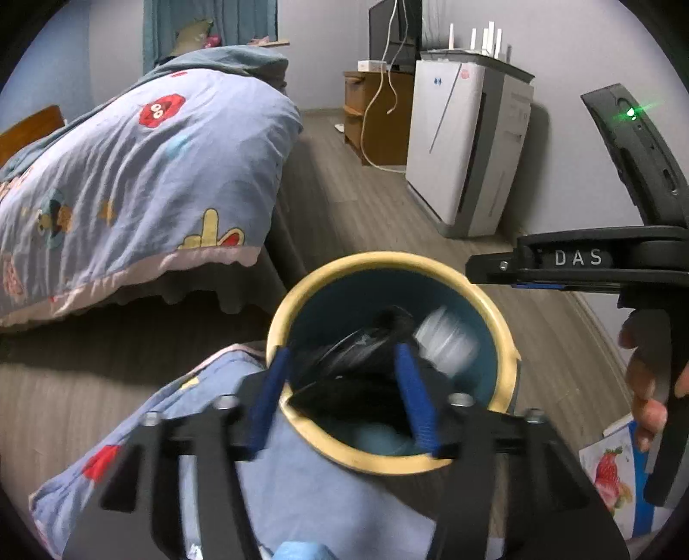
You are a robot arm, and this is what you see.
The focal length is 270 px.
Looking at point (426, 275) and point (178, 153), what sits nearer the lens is point (178, 153).
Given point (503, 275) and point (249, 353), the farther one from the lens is point (249, 353).
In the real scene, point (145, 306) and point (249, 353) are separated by 544 millimetres, point to point.
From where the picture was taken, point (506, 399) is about 200 millimetres away.
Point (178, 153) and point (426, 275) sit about 342 millimetres from each other.
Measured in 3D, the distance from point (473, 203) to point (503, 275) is 729 millimetres.
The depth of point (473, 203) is 739 millimetres.
